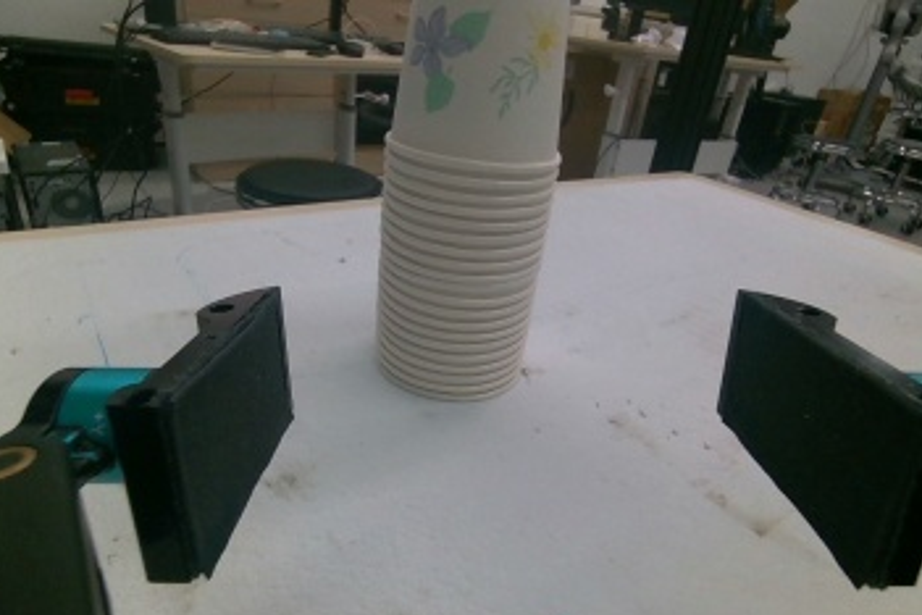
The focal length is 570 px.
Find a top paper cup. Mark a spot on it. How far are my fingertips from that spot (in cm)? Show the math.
Where the fingertips would meet: pixel (503, 352), depth ≈ 11.4 cm
Top paper cup: pixel (479, 93), depth ≈ 19.5 cm
Forward = object depth − fingertip depth = 19.5 − 11.4 = 8.1 cm
Right of the fingertips ≈ -0.1 cm
Down from the fingertips ≈ -8.3 cm
Distance = √(forward² + right² + down²) = √(8.1² + (-0.1)² + (-8.3)²) = 11.6 cm
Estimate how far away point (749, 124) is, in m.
3.80
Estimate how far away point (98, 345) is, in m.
0.26
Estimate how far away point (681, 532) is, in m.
0.20
